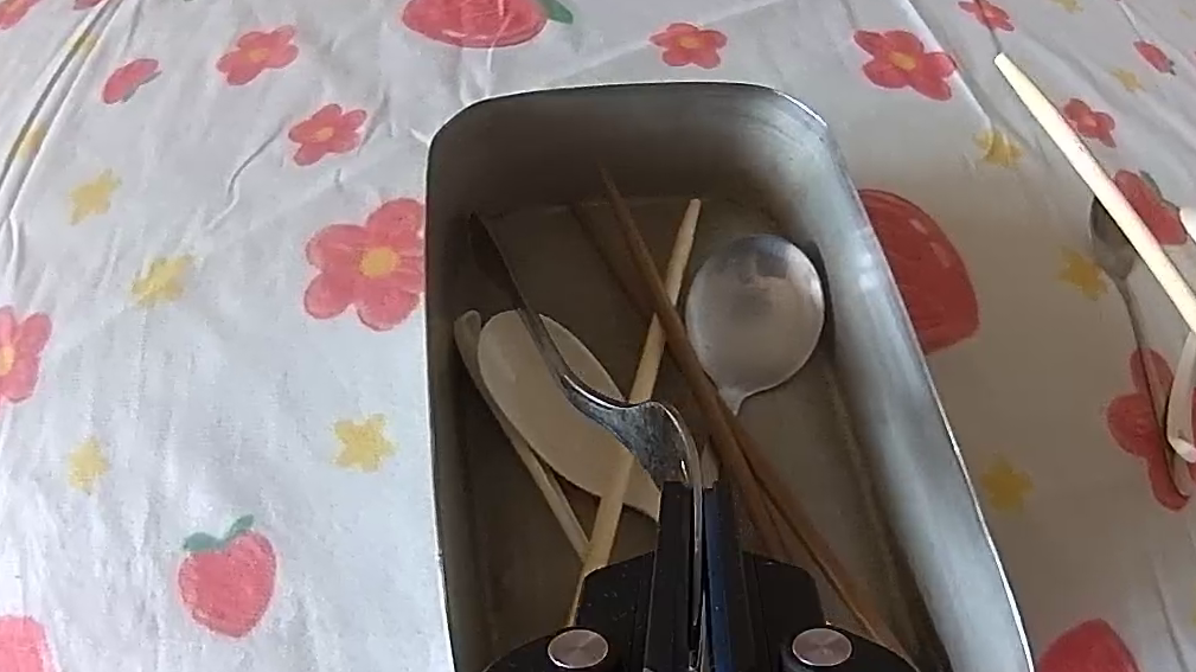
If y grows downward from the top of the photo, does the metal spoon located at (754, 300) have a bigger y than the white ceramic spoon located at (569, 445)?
No
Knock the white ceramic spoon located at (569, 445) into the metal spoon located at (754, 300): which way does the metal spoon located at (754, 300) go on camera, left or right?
Right
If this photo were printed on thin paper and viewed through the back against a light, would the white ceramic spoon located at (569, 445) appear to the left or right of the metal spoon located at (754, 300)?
Right
